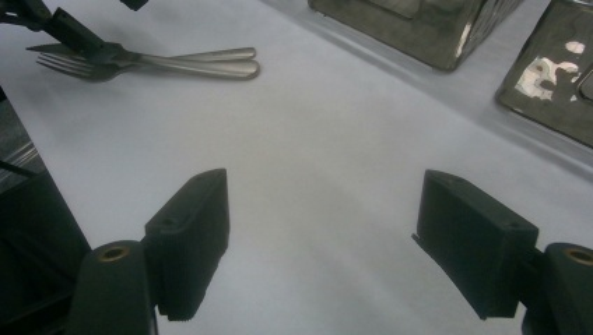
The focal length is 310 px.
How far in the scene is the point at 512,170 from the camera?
0.19 m

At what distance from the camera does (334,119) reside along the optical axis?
0.22m

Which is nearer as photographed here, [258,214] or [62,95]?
[258,214]

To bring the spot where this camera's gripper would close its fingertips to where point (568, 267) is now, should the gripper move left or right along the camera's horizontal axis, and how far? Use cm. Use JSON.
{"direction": "right", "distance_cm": 4.5}

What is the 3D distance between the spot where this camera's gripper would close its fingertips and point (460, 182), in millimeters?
46

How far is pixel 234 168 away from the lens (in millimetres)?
215

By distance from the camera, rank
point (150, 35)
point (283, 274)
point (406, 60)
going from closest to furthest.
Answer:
point (283, 274)
point (406, 60)
point (150, 35)

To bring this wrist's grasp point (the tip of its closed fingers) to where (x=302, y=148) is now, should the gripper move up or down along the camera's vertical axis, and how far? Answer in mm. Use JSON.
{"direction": "up", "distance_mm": 20}

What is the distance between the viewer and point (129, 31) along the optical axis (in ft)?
1.02

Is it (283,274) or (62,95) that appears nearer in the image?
(283,274)

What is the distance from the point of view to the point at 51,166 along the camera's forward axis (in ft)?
0.78

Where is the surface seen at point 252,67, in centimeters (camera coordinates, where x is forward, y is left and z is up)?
(25.6, 3.7, 8.4)

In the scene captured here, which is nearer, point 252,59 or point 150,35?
point 252,59

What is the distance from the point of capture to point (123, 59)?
27.2 centimetres

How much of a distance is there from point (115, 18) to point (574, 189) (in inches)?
16.72

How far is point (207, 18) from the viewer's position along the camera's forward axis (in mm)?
303

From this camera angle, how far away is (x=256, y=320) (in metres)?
0.17

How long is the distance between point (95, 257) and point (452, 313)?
16.3 cm

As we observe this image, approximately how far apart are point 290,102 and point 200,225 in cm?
17.6

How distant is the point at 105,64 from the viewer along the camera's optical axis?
279 millimetres

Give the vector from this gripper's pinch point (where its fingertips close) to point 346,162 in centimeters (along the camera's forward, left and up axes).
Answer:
(9.2, -2.5, 1.0)

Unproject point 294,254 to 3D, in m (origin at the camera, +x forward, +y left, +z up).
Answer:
(0.180, 0.001, -0.052)

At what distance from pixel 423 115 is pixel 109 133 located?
0.802 feet

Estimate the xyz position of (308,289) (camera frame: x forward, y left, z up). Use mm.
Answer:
(170, -7, -68)

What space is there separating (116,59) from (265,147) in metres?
0.17

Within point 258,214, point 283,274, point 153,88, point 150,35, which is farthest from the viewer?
point 150,35

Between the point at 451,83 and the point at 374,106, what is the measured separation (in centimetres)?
6.0
